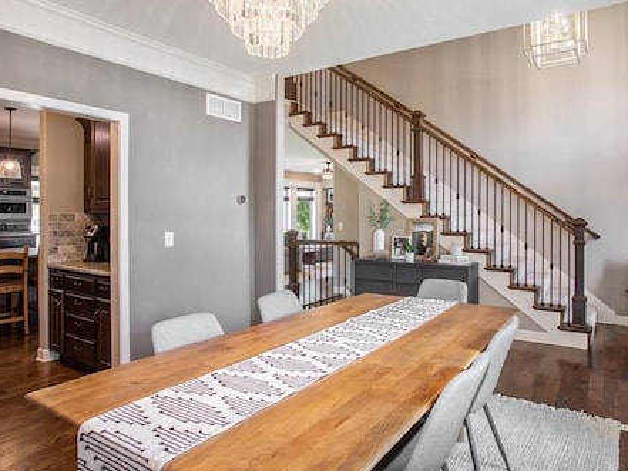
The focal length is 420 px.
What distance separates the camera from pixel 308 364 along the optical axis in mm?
1696

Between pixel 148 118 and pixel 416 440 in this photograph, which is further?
pixel 148 118

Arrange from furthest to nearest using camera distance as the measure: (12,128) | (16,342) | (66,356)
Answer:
(12,128) → (16,342) → (66,356)

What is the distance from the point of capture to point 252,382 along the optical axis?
5.07 ft

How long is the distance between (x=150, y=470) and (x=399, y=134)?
5.41m

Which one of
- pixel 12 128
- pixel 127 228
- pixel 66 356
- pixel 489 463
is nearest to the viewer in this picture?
pixel 489 463

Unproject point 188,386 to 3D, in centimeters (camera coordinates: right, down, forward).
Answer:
(-42, 52, 154)

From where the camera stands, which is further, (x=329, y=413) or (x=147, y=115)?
(x=147, y=115)

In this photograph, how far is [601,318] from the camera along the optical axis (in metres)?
4.78

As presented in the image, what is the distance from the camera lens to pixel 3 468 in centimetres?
250

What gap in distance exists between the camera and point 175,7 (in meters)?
2.73

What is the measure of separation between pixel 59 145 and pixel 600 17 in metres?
6.36

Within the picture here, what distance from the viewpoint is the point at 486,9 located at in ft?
8.14

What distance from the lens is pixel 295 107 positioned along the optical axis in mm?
5967

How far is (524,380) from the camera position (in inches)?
128

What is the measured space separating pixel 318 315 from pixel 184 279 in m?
1.61

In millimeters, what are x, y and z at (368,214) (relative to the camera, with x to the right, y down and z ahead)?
(786, -310, 5814)

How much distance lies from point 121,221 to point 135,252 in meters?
0.26

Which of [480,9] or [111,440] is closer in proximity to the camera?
[111,440]

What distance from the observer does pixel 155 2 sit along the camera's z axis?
2673 mm

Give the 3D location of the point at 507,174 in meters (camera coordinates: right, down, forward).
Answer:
(2.59, -0.82, 5.23)

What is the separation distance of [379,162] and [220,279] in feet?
9.16

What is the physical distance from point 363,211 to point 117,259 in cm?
341
